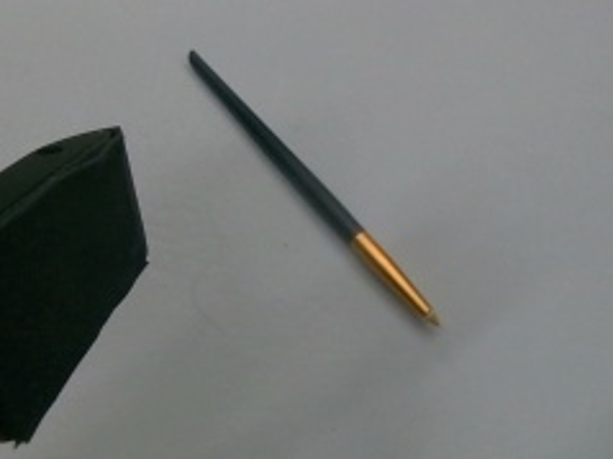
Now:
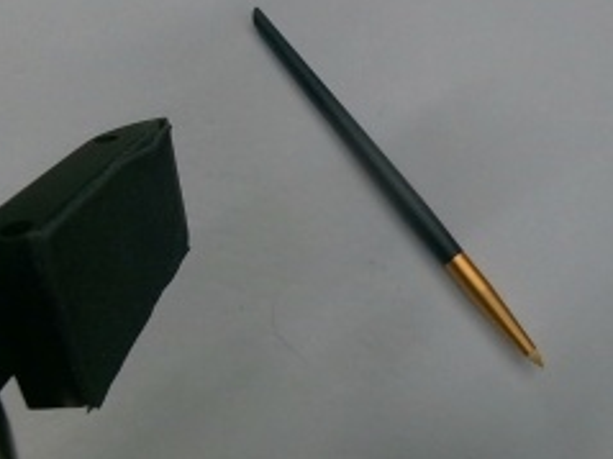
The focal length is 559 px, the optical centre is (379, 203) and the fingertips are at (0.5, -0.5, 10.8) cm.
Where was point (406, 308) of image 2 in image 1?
[315, 283]
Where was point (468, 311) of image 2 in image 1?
[371, 283]
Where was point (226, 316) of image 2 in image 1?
[150, 293]
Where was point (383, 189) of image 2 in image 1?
[298, 187]
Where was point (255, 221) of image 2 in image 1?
[181, 215]
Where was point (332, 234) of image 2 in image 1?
[250, 224]
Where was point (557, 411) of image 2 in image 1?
[457, 367]
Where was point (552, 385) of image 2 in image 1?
[451, 345]
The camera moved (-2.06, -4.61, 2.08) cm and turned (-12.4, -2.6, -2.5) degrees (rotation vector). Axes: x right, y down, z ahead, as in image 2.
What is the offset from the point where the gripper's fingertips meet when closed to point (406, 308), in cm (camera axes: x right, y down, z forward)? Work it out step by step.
Same point in image 1: (315, 283)
Lens distortion: small
Corrected for the turn = (315, 283) rotated by (12.4, 2.6, 2.5) degrees = (340, 159)
Parallax in y = 159 - 308 = -149 px
Pixels from centre = 159 - 203 = -44 px
Depth = (focal length · move down - pixels from centre · move ahead) / parallax = (559 · (-4.61) - (-44) · 2.08) / (-149) = (-2576.99 - (-91.52)) / (-149) = -2485.47 / (-149) = 16.7 cm
Right of the camera = (x - centre x) · depth / focal length = (406 - 379) · 16.7 / 559 = 0.8 cm
Down from the camera = (y - centre y) · depth / focal length = (308 - 203) · 16.7 / 559 = 3.1 cm
Offset = (right, down, depth) - fingertips = (0.8, 3.1, 16.7) - (0.5, -0.5, 10.8) = (0.3, 3.6, 5.9) cm
Between the fingers? no
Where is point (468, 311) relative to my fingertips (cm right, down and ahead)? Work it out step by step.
Same point in image 1: (371, 283)
Lens distortion: small
Corrected for the turn = (371, 283) rotated by (12.4, 2.6, 2.5) degrees = (396, 162)
Parallax in y = 162 - 311 = -149 px
Pixels from centre = 162 - 203 = -41 px
Depth = (focal length · move down - pixels from centre · move ahead) / parallax = (559 · (-4.61) - (-41) · 2.08) / (-149) = (-2576.99 - (-85.28)) / (-149) = -2491.71 / (-149) = 16.7 cm
Right of the camera = (x - centre x) · depth / focal length = (468 - 379) · 16.7 / 559 = 2.7 cm
Down from the camera = (y - centre y) · depth / focal length = (311 - 203) · 16.7 / 559 = 3.2 cm
Offset = (right, down, depth) - fingertips = (2.7, 3.2, 16.7) - (0.5, -0.5, 10.8) = (2.2, 3.7, 5.9) cm
Between the fingers? no
